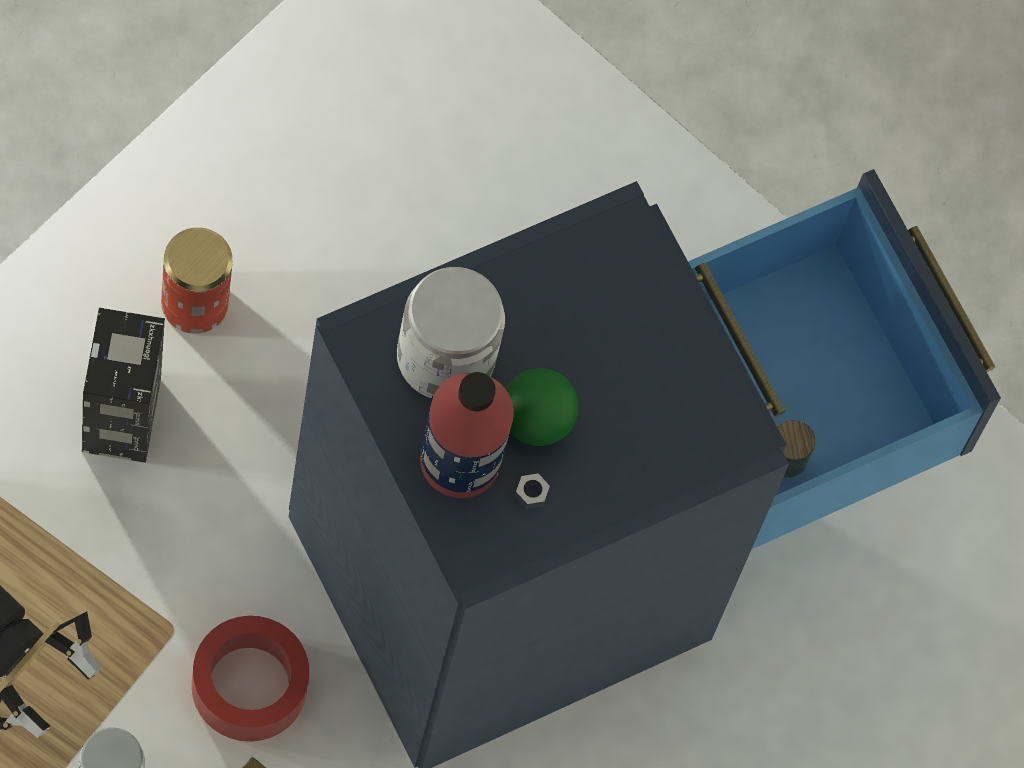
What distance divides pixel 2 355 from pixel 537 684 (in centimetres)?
64.0

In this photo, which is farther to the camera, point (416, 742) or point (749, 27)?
point (749, 27)

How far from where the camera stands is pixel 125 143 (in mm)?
5609

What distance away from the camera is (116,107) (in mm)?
5624

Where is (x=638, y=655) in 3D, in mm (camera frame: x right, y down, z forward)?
(120, 258, 4478)

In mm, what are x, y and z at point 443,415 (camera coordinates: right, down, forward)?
(-57, 26, 3930)

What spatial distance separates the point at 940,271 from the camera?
14.562 ft

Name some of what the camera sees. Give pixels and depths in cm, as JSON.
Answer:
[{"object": "box", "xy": [122, 384], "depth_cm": 442.4}, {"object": "jar", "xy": [449, 328], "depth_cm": 398.2}]

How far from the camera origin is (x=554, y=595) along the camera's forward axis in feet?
13.506

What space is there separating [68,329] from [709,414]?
0.801 metres

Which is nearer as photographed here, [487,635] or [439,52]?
[487,635]

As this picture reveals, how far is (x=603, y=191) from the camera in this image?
4.719 meters

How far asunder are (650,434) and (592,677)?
0.452 m

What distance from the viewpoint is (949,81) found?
573.7 centimetres

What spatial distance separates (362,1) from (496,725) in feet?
2.573

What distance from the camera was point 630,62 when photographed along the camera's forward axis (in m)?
5.707

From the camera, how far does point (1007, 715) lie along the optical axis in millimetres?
4566

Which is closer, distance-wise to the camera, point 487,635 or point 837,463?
point 487,635
